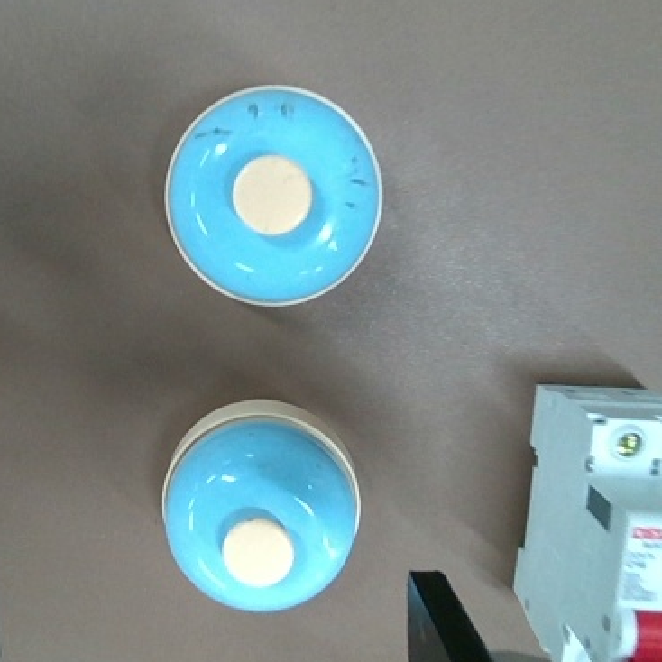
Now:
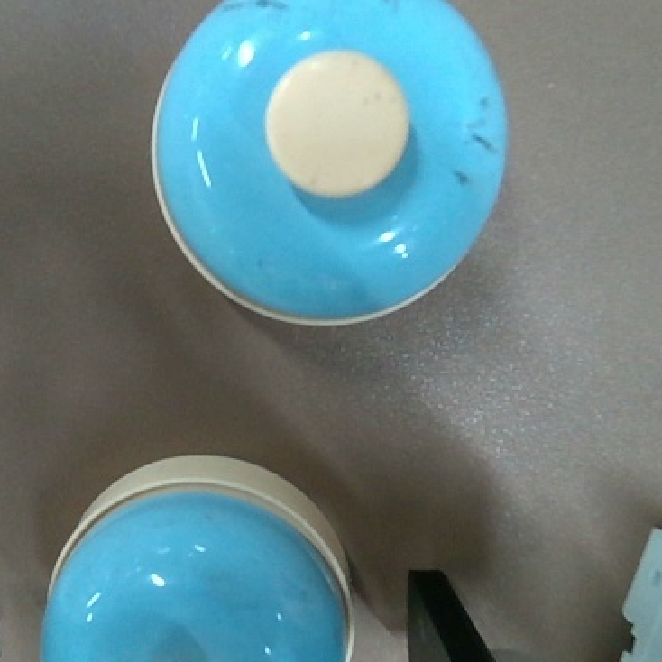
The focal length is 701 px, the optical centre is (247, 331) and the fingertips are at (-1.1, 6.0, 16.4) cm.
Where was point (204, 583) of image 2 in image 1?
[257, 470]
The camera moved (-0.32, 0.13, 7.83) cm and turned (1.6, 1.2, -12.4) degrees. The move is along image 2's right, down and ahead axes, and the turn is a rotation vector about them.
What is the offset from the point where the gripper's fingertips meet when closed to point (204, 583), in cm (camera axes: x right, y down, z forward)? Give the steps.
Match in image 1: (257, 470)
Lens distortion: small
With the camera's turn undone = (257, 470) rotated by (-1.6, -1.2, 12.4) degrees = (210, 488)
Shift in y = 488 - 583 = -95 px
Pixels from centre = 488 - 331 = 157 px
Depth = (focal length · move down - pixels from centre · move ahead) / shift = (701 · 0.13 - 157 · 7.83) / (-95) = (91.13 - 1229.31) / (-95) = -1138.18 / (-95) = 12.0 cm
Right of the camera = (x - centre x) · depth / focal length = (204 - 247) · 12.0 / 701 = -0.7 cm
Down from the camera = (y - centre y) · depth / focal length = (583 - 331) · 12.0 / 701 = 4.3 cm
From the fingertips = (right, down, depth) - fingertips = (-0.7, 4.3, 12.0) - (-1.1, 6.0, 16.4) = (0.4, -1.7, -4.4) cm
Between the fingers? no
